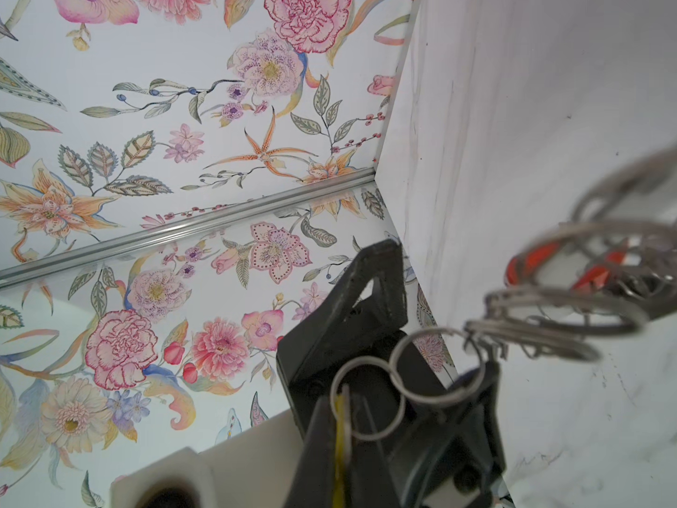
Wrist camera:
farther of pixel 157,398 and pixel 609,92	pixel 157,398
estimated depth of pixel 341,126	0.70m
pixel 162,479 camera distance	0.11m
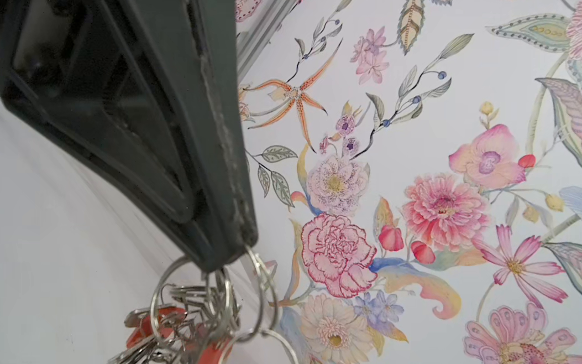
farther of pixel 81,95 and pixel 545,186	pixel 545,186
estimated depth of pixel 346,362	0.64m
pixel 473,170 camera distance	0.58m
